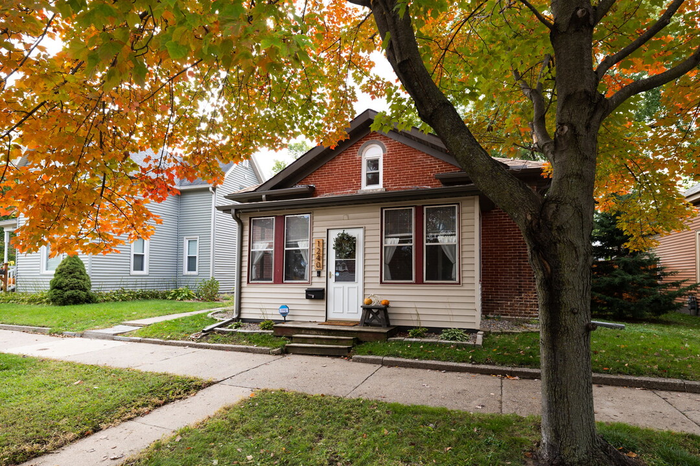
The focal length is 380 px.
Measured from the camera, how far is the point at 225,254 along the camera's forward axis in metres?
18.2

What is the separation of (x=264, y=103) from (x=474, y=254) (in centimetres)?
517

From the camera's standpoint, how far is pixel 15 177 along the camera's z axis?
12.5ft

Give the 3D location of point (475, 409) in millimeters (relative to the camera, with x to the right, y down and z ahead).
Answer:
(1466, 2064, 4469)

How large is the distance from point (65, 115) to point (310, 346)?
216 inches

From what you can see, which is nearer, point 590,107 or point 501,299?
point 590,107

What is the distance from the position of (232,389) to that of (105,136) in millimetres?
3584

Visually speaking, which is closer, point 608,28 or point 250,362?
point 608,28

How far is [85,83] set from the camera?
3.70 meters

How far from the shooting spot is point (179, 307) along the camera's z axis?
43.8ft

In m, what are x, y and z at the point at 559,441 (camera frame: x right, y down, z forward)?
(1.72, 1.71, 3.13)

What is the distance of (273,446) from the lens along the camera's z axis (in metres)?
3.54

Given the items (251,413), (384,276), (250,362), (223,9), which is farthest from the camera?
(384,276)

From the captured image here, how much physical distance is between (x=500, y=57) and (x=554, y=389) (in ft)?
13.2

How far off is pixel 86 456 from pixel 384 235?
6682 mm

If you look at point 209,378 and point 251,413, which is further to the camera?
point 209,378

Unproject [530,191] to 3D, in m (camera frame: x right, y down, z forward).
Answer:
(1.56, -0.36, 3.30)

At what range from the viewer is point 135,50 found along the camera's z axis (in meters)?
2.74

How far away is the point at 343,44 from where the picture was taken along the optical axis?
6.86 metres

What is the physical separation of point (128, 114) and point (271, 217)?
18.8 ft

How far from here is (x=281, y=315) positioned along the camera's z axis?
9391 mm

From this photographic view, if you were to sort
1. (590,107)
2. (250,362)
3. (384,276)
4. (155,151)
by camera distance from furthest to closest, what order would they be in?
(384,276) → (250,362) → (155,151) → (590,107)

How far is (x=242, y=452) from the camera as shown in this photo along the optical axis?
11.3 ft
